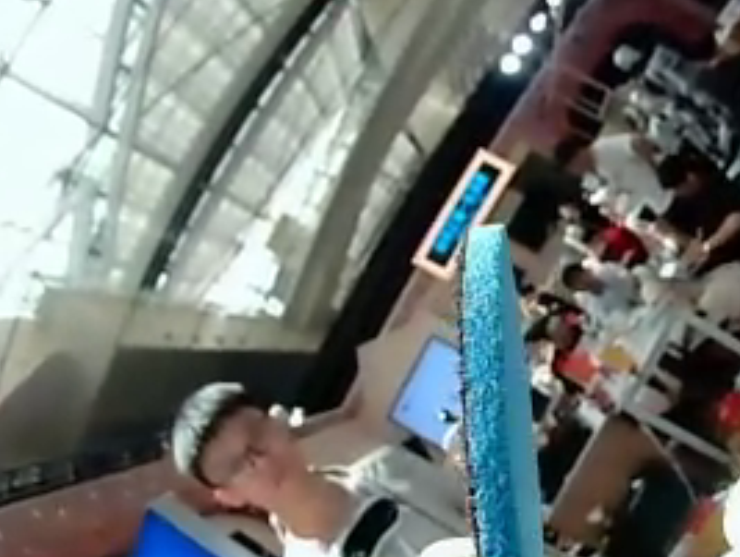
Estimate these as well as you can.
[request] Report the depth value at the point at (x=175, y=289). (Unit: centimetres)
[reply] Depth: 576.3 centimetres.
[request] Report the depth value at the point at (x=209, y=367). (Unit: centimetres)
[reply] Depth: 628.6 centimetres.
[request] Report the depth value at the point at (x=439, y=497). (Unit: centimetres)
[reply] Depth: 108.7 centimetres.
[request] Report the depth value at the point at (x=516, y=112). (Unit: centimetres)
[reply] Depth: 643.4 centimetres.
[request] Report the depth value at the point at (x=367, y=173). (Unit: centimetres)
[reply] Depth: 669.4 centimetres.
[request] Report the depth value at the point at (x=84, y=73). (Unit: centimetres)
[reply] Depth: 410.8 centimetres.
